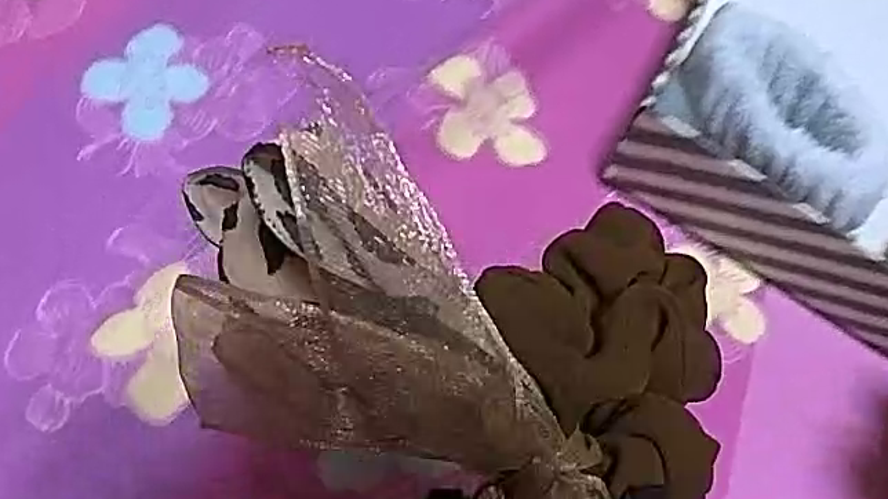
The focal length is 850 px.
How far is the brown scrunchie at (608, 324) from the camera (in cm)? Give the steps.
True size: about 5.3 cm
Edges: (560, 238), (712, 469)
Size in pixels = sqrt((712 - 560)^2 + (469 - 238)^2) = 277 px
Distance from the camera = focal length * true size / size in pixels = 850 * 5.3 / 277 = 16.3 cm
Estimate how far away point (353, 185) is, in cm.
10.6
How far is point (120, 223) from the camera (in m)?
0.21
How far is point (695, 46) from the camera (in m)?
0.25
